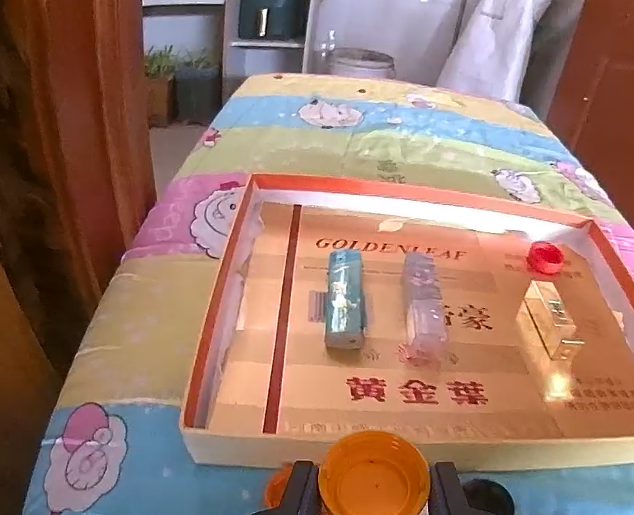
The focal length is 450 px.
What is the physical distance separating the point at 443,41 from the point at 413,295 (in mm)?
2114

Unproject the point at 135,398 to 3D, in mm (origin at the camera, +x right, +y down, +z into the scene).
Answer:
(-101, 71, 223)

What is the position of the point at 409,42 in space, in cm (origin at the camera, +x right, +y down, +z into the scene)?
(40.1, -106.8, 199.6)

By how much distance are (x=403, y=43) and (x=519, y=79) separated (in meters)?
0.758

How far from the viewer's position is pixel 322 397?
21.8cm

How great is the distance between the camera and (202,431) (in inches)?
6.92

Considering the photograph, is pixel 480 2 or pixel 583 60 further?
pixel 480 2

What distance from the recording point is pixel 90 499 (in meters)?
0.176

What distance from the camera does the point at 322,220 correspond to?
0.359 metres

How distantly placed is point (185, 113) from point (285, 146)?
1.561 metres

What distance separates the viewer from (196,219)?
36.1 centimetres

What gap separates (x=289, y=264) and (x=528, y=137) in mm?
465

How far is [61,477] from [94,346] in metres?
0.088

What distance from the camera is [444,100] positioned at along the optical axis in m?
0.676

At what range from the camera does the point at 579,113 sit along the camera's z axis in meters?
0.980

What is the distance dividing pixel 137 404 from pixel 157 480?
1.86 inches

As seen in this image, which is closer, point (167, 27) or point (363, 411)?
point (363, 411)

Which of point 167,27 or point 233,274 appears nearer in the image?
point 233,274

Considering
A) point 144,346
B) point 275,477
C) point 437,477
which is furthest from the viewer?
point 144,346

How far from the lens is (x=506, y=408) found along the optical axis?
216 millimetres

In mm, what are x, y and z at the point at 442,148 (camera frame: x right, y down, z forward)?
(141, -132, 508)

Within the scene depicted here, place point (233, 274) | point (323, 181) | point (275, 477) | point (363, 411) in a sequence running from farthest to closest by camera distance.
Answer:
point (323, 181), point (233, 274), point (363, 411), point (275, 477)

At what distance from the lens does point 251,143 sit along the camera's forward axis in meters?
0.484
